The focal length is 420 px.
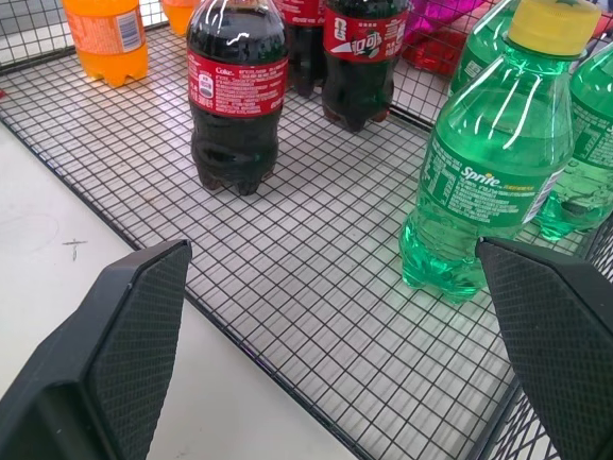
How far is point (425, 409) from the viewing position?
21.3cm

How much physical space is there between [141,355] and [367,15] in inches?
11.54

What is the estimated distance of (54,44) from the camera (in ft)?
1.420

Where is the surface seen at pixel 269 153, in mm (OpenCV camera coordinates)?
(-26, -53, 289)

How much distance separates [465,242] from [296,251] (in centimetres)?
10.4

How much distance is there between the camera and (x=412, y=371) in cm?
22.6

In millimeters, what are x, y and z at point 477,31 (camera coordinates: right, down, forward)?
(110, -128, 269)

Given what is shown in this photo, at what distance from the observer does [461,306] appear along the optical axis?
0.846 feet

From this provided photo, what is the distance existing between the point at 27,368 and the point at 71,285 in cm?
21.2

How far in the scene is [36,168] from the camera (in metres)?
0.305

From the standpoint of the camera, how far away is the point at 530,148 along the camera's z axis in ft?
0.597

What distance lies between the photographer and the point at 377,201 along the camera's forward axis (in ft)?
1.036

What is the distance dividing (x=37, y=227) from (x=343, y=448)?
23.1 cm

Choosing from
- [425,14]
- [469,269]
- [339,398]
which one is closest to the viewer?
[339,398]

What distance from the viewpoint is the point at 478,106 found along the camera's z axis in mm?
182

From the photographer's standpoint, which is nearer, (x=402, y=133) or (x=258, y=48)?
(x=258, y=48)

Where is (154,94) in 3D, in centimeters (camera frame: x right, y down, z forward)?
(-14.2, -12.8, 38.7)

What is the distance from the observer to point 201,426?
19.6cm

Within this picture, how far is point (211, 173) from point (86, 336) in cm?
23.8

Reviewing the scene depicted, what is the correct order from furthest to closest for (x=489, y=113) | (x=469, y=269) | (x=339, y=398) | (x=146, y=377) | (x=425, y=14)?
1. (x=425, y=14)
2. (x=469, y=269)
3. (x=339, y=398)
4. (x=489, y=113)
5. (x=146, y=377)

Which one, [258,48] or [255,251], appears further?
[255,251]

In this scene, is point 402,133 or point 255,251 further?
point 402,133

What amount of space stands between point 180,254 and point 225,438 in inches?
5.40
